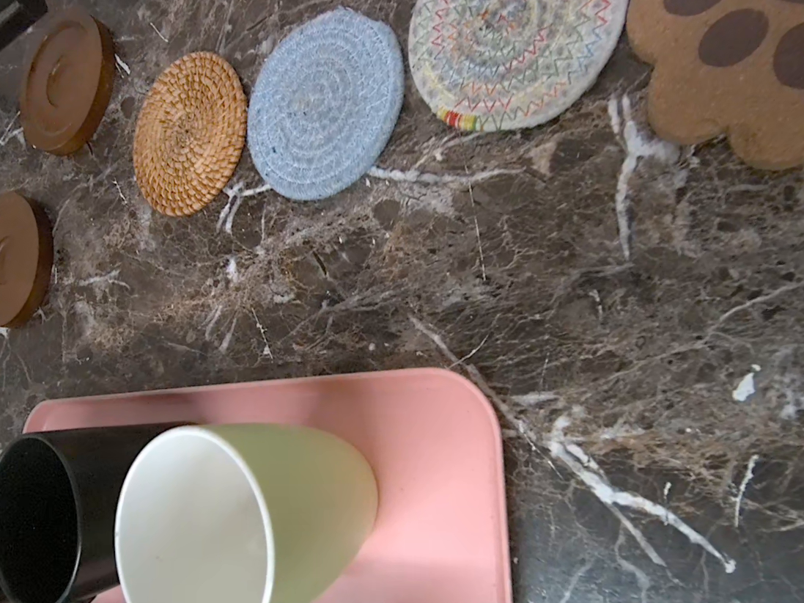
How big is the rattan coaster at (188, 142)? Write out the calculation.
True size ≈ 10.7 cm
Edge pixels: (176, 216), (204, 52)
Size in pixels = √((204 − 176)² + (216 − 52)²) = 166 px
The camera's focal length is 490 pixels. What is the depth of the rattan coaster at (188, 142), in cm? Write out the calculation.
Distance from the camera = focal length × true size ÷ size in pixels = 490 × 10.7 ÷ 166 = 31.6 cm
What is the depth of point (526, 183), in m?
0.241
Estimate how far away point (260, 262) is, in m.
0.313
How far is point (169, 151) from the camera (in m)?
0.340
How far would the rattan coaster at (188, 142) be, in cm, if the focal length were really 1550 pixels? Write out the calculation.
Distance from the camera = focal length × true size ÷ size in pixels = 1550 × 10.7 ÷ 166 = 99.9 cm
